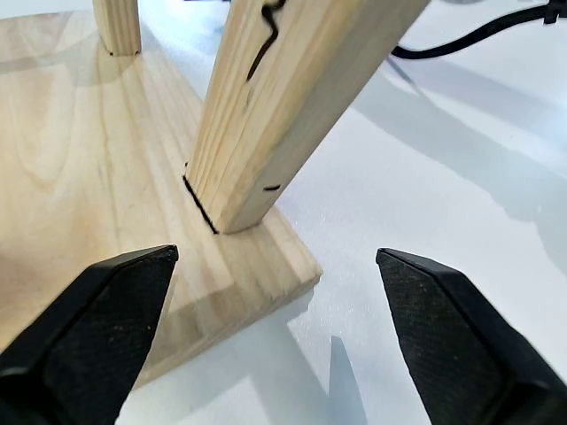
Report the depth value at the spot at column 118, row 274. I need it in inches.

3 inches.

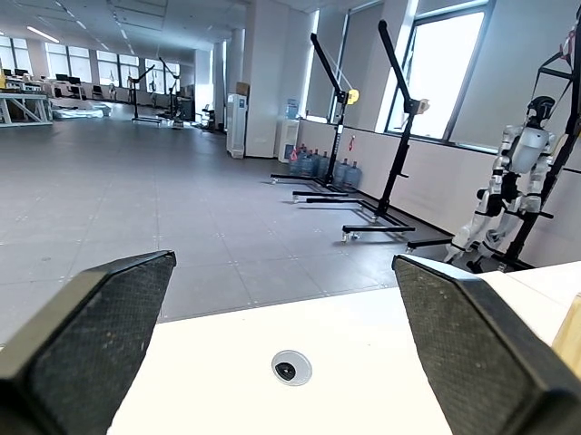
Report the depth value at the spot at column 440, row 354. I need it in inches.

3 inches.

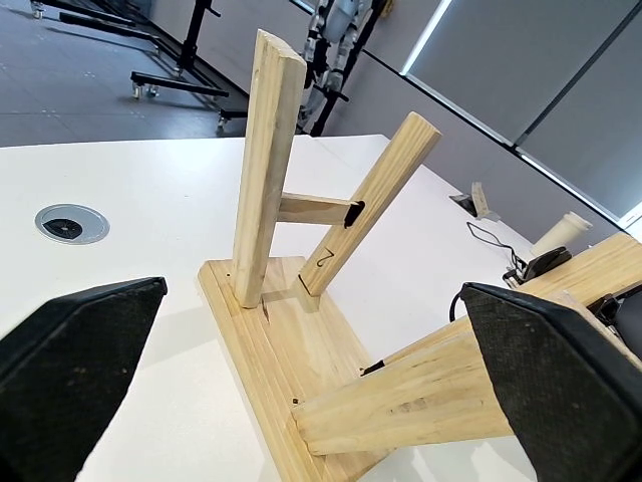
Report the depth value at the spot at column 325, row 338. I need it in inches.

13 inches.

